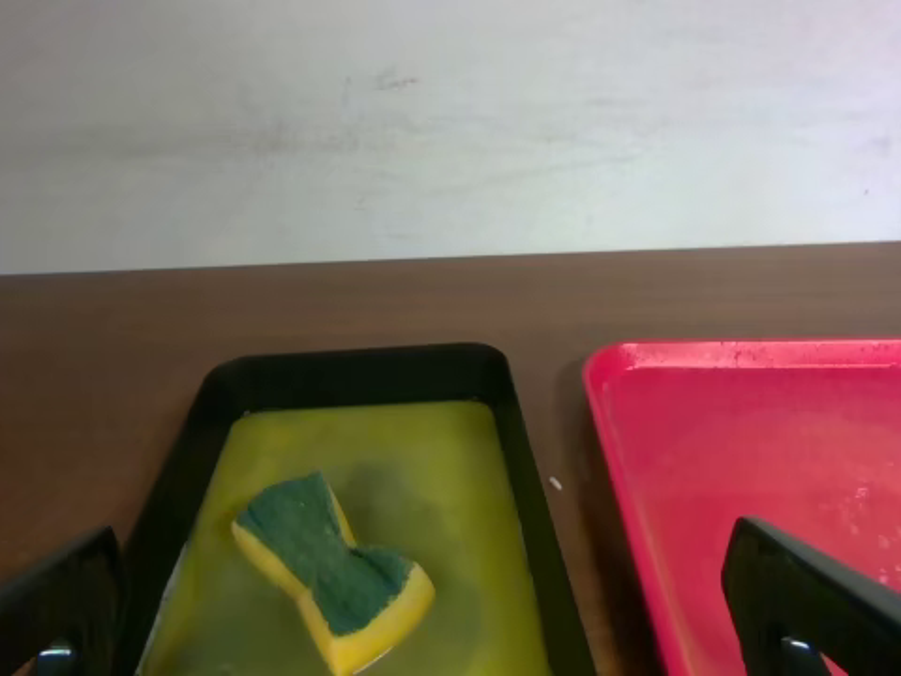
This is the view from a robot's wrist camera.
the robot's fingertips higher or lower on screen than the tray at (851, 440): lower
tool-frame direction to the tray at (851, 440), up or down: down
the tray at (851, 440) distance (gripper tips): 36 centimeters
